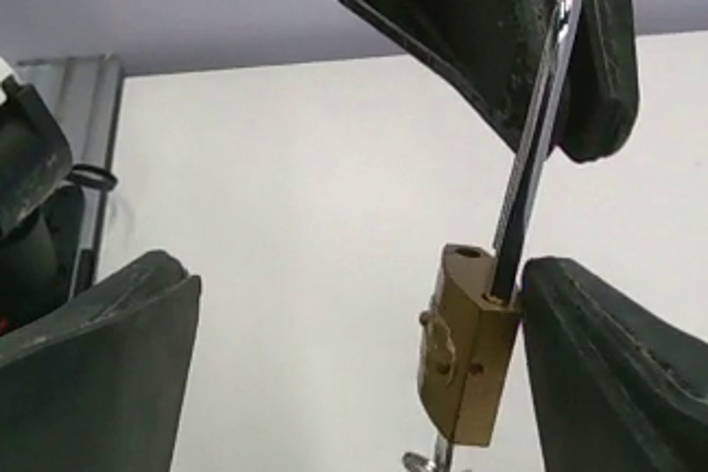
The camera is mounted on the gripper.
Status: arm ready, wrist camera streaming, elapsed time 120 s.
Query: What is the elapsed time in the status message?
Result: 120 s.
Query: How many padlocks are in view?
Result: One padlock.
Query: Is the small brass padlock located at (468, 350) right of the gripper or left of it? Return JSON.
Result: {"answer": "right"}
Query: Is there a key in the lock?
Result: Yes, part of a key is visible sticking out of the bottom of the lock.
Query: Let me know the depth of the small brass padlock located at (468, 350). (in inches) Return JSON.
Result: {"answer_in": 5.6}
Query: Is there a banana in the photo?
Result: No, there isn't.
